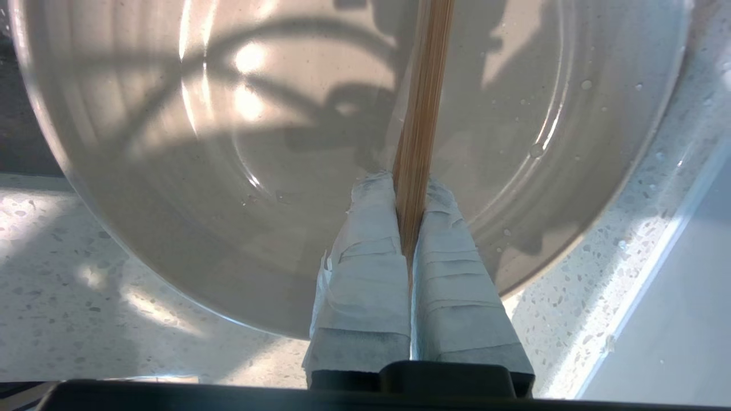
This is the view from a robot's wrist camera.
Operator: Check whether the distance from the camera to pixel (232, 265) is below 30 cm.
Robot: Yes.
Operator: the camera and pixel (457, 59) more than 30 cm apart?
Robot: No.
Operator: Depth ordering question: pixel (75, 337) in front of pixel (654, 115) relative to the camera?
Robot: No.
